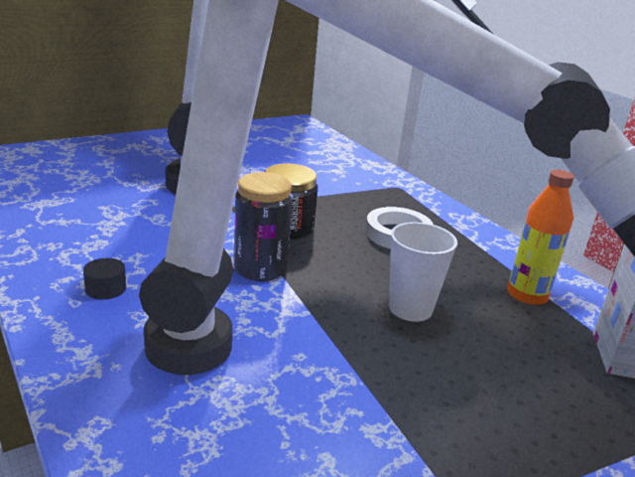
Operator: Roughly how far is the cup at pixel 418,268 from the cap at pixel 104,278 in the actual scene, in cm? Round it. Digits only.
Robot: 39
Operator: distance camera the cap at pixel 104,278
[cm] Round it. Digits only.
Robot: 79
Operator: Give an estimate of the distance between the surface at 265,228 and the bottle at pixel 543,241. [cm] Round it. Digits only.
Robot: 37
